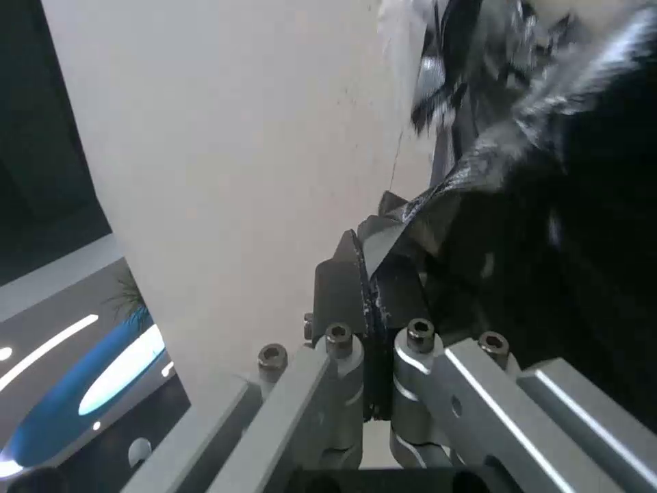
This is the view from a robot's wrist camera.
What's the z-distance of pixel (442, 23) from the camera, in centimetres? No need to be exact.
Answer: 18
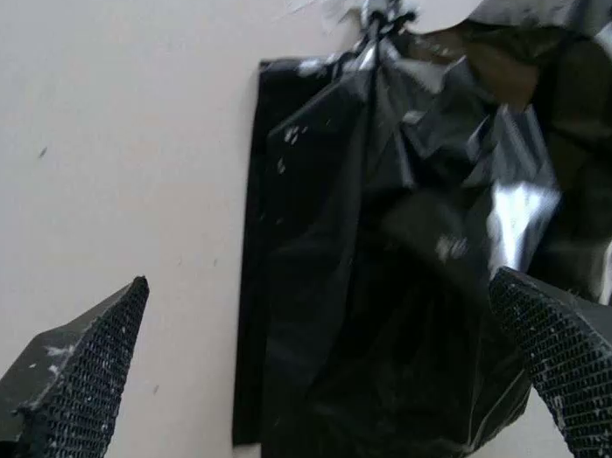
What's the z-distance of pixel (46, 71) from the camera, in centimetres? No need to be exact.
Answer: 39
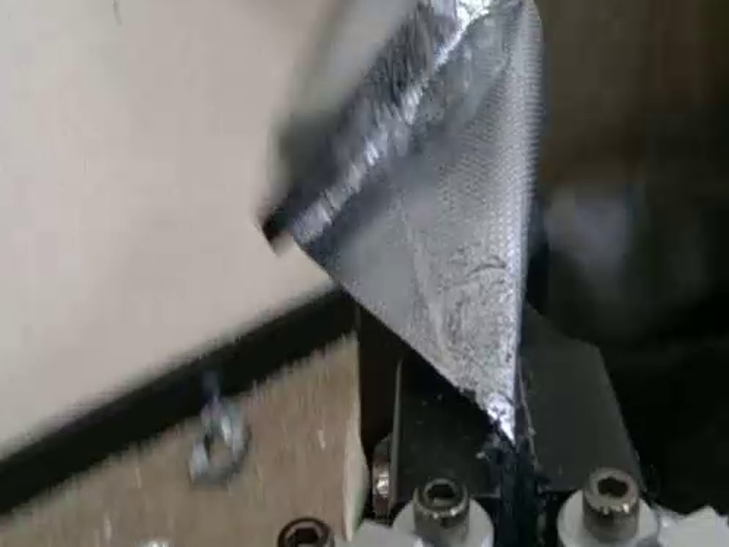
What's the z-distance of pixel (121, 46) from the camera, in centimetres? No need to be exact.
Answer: 49
